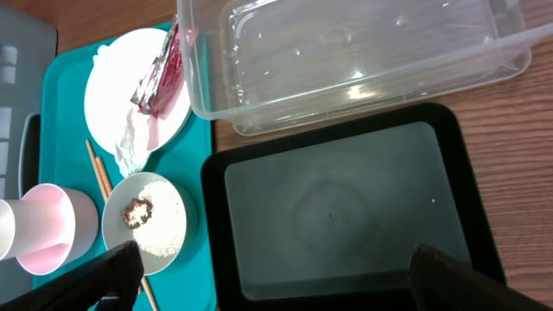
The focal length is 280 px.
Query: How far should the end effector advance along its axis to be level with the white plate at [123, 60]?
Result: Approximately 36.1 centimeters.
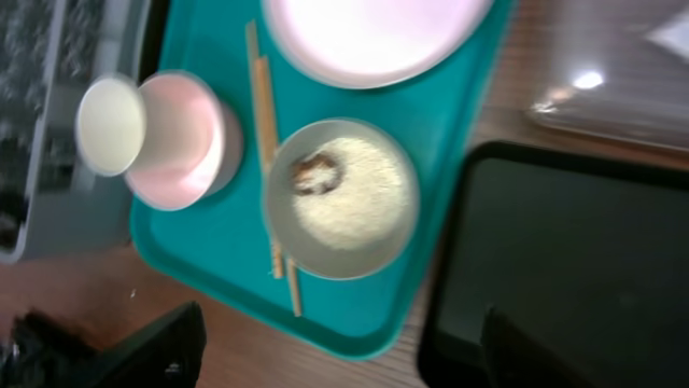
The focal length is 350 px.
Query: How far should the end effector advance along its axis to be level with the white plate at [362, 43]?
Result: Approximately 24.0 centimeters.
